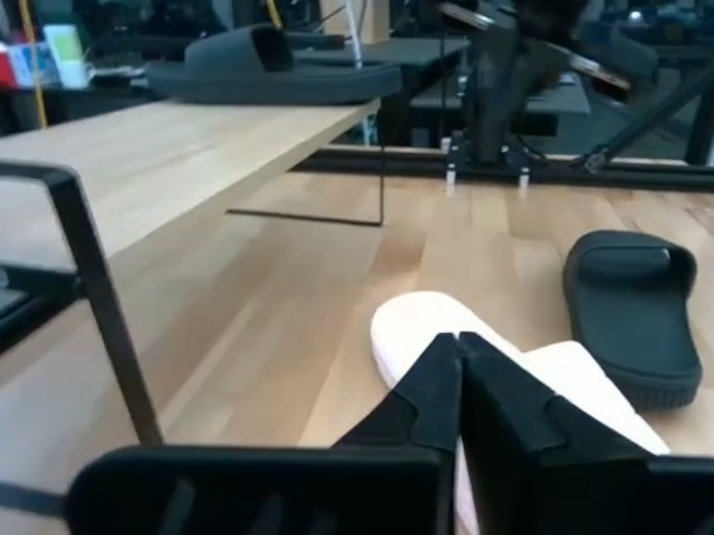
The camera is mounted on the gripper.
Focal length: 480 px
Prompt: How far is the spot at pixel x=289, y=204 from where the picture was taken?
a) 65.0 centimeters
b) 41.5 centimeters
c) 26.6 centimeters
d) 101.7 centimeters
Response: a)

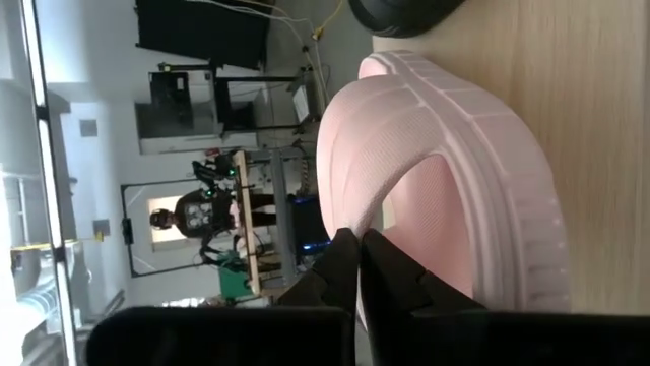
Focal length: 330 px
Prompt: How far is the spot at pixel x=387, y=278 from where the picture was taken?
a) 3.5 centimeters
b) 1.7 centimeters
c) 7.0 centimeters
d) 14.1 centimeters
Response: c)

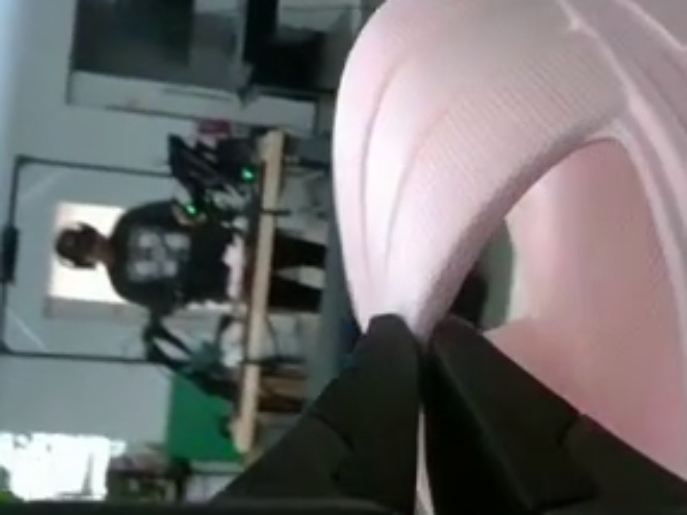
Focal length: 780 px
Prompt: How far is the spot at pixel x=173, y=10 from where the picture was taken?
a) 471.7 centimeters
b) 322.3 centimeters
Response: b)

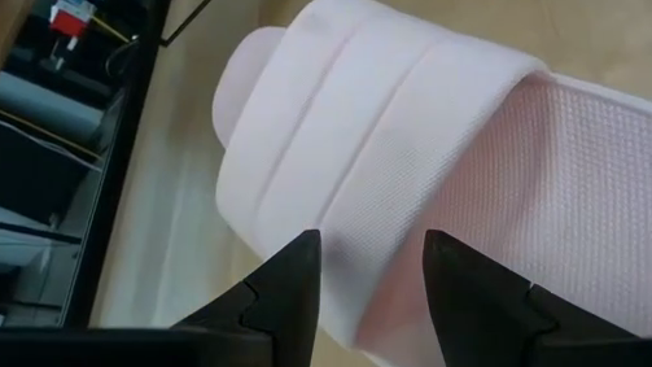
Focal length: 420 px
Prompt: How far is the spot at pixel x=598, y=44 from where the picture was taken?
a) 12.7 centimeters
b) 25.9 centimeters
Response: a)

